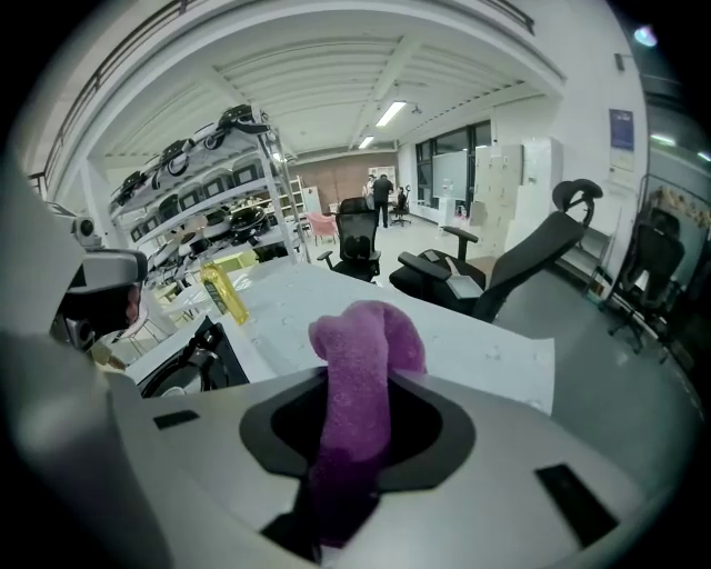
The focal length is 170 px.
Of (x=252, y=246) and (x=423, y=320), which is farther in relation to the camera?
(x=252, y=246)

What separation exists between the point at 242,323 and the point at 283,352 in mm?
170

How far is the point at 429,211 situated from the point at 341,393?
216.08 inches

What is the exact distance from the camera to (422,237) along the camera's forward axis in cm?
355.5

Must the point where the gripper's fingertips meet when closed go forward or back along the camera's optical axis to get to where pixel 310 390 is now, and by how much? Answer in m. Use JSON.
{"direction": "back", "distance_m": 0.033}

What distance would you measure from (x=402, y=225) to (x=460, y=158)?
232.5cm

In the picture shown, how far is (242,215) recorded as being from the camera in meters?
1.16

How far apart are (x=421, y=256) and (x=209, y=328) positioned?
117.5 centimetres

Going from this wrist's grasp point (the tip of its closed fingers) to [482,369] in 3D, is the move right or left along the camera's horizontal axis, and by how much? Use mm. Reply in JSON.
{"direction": "right", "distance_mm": 168}

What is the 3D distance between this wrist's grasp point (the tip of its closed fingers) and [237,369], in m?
0.14

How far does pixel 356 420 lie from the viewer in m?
0.07

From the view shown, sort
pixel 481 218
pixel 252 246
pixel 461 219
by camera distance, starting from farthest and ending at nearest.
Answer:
pixel 461 219 → pixel 481 218 → pixel 252 246

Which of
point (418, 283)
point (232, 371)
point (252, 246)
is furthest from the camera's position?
point (252, 246)

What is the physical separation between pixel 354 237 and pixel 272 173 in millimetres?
1102

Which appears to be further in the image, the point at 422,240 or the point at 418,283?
the point at 422,240

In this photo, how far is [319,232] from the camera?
12.987ft

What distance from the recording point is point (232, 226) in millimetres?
1170

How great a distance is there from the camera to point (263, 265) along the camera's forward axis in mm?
1757

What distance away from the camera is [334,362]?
80 mm

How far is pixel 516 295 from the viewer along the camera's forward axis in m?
1.33

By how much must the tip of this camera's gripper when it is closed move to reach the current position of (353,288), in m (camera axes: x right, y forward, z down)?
(-0.009, 0.291, -0.048)

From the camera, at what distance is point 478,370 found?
18.0cm

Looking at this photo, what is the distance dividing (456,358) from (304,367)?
0.22 m

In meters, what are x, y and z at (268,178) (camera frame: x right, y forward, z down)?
(-0.623, 0.934, -0.730)

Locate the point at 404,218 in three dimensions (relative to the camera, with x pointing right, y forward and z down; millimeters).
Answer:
(1504, 5352, -2305)

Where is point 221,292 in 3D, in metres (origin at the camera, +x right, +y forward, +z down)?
(-0.293, 0.295, 0.014)

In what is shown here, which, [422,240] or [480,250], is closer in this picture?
[480,250]
